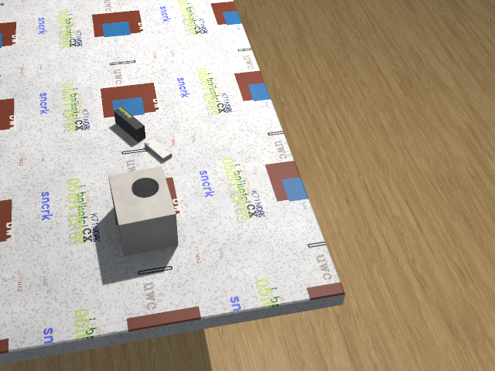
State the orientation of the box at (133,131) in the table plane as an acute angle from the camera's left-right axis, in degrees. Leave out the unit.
47
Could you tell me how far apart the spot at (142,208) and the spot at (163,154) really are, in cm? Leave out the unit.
18.4
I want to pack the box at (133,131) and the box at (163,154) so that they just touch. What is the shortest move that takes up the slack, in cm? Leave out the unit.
1.6
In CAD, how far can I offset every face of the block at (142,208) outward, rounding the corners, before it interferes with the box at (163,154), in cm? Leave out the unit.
7.9
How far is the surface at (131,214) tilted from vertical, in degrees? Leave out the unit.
90
